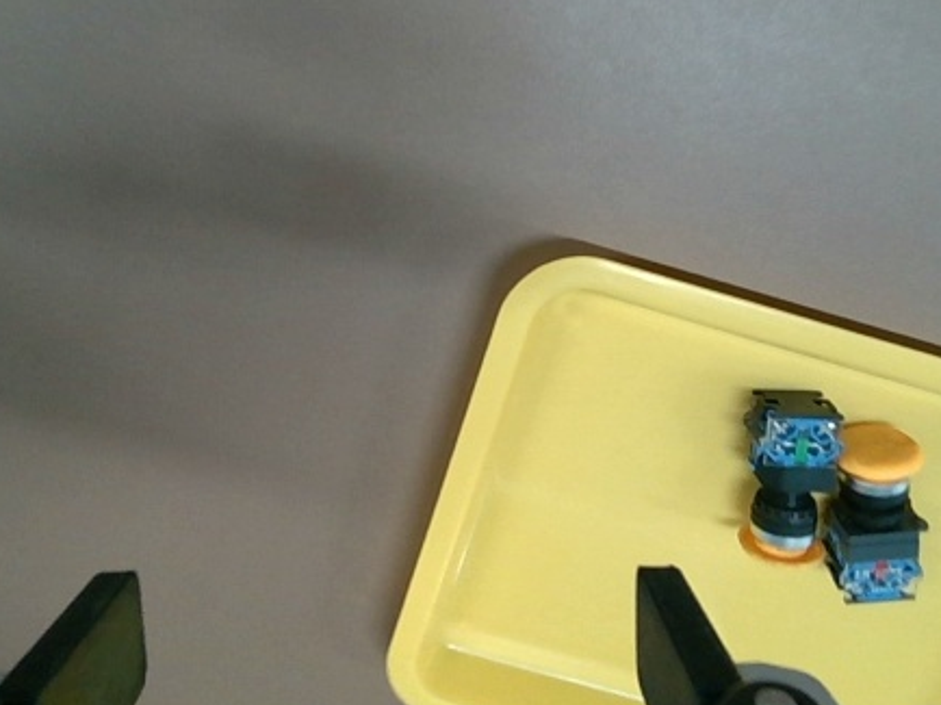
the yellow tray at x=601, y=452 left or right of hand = right
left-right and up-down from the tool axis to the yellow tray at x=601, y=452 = 9cm right, 5cm down
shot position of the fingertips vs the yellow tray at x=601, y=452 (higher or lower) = lower
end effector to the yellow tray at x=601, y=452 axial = 24cm
